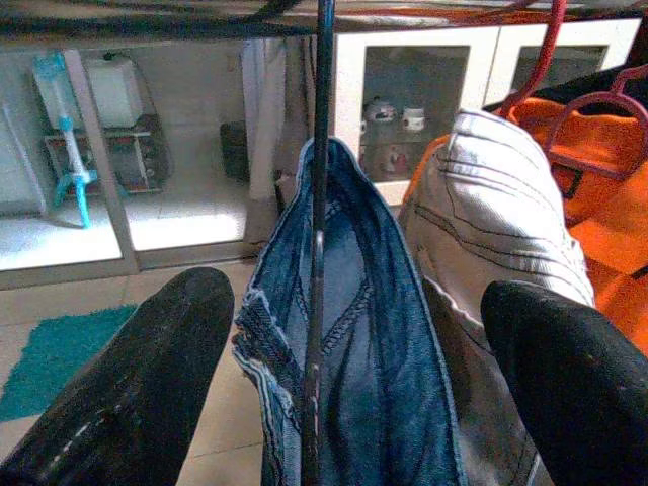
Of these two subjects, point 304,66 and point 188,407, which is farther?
point 304,66

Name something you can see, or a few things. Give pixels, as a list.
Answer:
- teal mat (62, 353)
- black hanger (317, 253)

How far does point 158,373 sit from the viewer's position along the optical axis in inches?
2.59

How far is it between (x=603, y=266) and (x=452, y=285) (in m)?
0.210

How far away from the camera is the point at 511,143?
0.590ft

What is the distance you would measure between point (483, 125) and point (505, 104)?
0.122 meters

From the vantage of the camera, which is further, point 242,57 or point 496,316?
point 242,57

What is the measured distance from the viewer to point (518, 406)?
8.5 cm

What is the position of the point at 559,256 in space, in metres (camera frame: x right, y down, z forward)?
(0.089, 0.005, 0.155)

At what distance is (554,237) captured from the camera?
0.162 meters

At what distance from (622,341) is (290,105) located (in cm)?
108.0

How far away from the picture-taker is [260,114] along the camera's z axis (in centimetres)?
105.9

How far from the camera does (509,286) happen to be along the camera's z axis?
9.7 cm

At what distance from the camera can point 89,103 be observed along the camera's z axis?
1063 mm

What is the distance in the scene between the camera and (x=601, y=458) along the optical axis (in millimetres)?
62

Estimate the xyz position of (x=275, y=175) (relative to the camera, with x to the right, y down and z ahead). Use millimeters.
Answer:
(-137, -188, 1122)

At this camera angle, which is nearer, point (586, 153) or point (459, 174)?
point (459, 174)
